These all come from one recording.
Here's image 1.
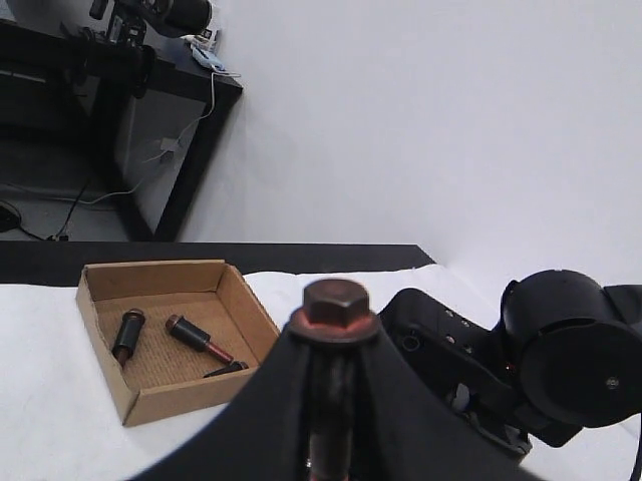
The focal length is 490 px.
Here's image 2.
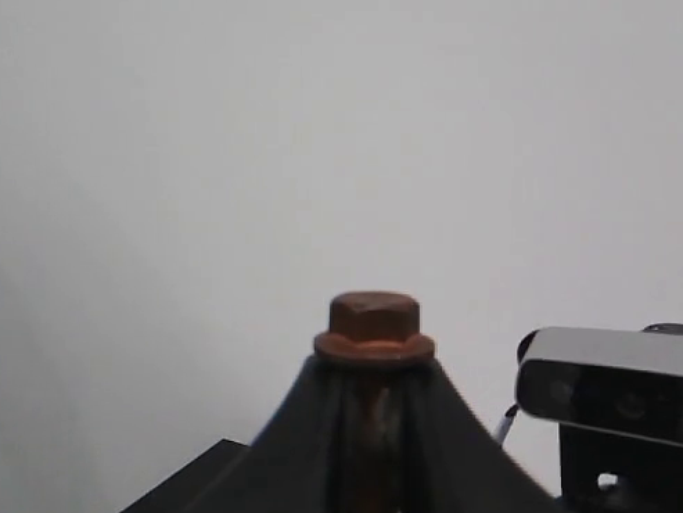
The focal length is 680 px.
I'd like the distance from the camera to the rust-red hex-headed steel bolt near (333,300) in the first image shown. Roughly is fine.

10 centimeters

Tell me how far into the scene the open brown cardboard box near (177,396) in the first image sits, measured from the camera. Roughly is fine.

40 centimeters

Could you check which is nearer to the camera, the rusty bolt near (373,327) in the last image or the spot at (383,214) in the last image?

The rusty bolt near (373,327) in the last image

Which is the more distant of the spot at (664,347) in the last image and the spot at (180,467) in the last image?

The spot at (180,467) in the last image

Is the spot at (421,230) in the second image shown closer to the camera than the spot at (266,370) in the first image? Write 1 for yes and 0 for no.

0

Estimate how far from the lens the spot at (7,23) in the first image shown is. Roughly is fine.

100 centimeters

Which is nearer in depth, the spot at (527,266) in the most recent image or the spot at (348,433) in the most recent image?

The spot at (348,433) in the most recent image

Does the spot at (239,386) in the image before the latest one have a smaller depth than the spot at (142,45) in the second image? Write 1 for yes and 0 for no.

1

